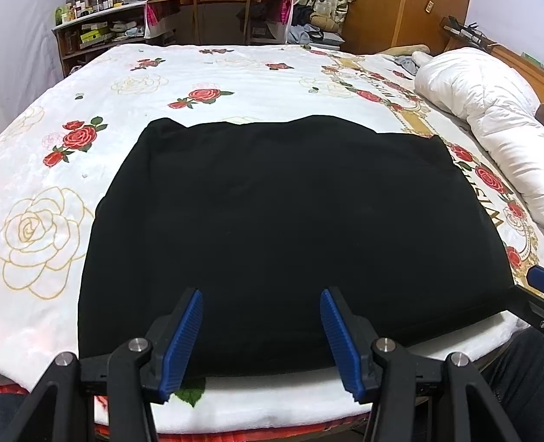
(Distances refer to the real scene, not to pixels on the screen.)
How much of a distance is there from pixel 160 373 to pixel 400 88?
1208 millimetres

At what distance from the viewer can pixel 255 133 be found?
0.331m

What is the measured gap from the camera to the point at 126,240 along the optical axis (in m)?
0.222

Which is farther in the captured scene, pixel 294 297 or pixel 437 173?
pixel 437 173

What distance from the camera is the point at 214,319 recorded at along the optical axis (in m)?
0.187

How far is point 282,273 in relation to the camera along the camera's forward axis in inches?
8.26

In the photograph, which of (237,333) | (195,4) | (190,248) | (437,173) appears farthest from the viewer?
(195,4)

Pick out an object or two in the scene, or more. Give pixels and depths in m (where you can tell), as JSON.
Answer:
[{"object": "large black garment", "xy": [285, 224], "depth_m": 0.238}, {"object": "white rose-print cover", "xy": [46, 168], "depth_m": 0.352}, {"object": "rolled white duvet", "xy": [501, 129]}]

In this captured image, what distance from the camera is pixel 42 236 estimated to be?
0.896ft

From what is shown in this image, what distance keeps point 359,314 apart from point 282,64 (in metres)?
0.988

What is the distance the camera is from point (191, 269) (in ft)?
0.688

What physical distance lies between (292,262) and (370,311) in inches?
3.07

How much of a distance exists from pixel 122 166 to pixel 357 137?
305 millimetres

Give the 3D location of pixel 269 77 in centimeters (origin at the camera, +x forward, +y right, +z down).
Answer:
(77.0, -0.3, -46.5)

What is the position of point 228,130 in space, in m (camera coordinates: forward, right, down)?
(0.340, -0.057, -0.122)

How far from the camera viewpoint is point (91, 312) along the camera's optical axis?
16.9cm

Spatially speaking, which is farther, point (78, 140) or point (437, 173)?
point (78, 140)

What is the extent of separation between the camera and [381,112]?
0.688m
